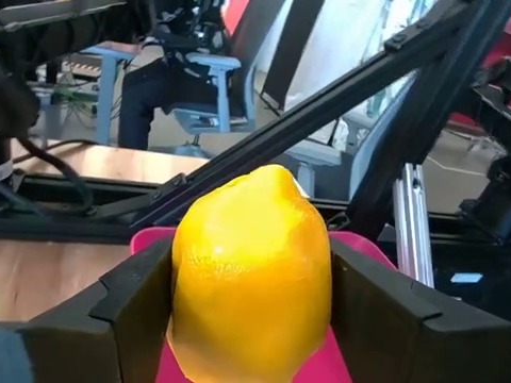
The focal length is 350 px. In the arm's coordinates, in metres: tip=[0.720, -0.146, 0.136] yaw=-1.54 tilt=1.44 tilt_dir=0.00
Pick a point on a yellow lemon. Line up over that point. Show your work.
Yellow lemon: pixel (252, 280)
Where the gripper would land: (250, 254)
Offset right in the picture ≈ -0.005 m
Offset up in the picture ≈ -0.027 m
Picture right, in the arm's axes = (cos(yaw), sin(yaw)) = (cos(-1.54), sin(-1.54)) = (0.031, -1.000)
Picture up, in the arm's axes = (-sin(yaw), cos(yaw)) = (1.000, 0.031)
Move = offset right · picture right + offset up · picture up = -0.005 · (0.031, -1.000) + (-0.027) · (1.000, 0.031) = (-0.027, 0.004) m
Goal = tip + move = (0.720, -0.146) + (-0.027, 0.004) = (0.693, -0.142) m
Distance to move = √((-0.027)² + 0.004²) = 0.027 m
Lined up already (within 0.02 m)? 0.027 ≥ 0.02, so no
